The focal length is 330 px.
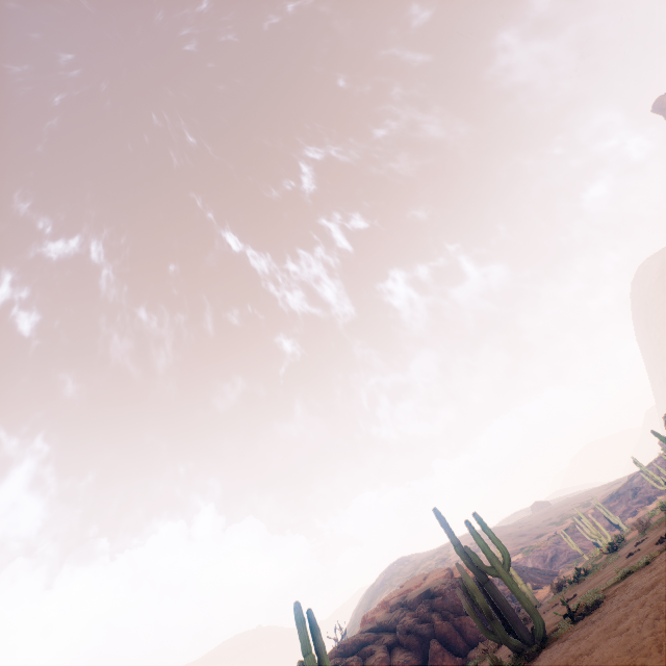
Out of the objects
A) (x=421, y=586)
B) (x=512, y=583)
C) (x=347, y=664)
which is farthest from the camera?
(x=421, y=586)

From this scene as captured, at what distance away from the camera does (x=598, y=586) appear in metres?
10.8

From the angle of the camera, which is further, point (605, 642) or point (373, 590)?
point (373, 590)

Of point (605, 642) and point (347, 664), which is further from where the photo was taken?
point (347, 664)

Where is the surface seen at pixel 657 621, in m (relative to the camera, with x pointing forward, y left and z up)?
(4.34, -4.23, -3.77)

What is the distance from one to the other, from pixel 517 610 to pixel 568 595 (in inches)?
268

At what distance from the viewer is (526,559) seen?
175 ft

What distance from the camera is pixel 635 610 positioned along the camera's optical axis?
559 cm

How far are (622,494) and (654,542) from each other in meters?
61.7

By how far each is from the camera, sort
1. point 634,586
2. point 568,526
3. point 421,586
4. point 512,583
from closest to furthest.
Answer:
1. point 634,586
2. point 512,583
3. point 421,586
4. point 568,526

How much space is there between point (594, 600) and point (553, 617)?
3989 mm

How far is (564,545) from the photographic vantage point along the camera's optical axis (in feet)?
170

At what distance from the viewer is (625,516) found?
5262 cm

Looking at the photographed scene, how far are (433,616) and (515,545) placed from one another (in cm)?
5864

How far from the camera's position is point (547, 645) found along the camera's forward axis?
799 cm

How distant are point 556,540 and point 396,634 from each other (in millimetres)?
50992

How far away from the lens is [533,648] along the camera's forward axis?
7980 mm

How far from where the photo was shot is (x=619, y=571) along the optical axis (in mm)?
9898

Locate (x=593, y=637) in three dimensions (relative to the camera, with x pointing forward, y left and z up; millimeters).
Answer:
(5812, -4550, -5313)

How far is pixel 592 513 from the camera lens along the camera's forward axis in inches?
2231

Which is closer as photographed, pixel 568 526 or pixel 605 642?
pixel 605 642

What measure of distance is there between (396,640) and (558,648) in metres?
15.4

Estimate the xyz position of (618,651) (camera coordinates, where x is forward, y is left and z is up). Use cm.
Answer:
(428, -367, -410)
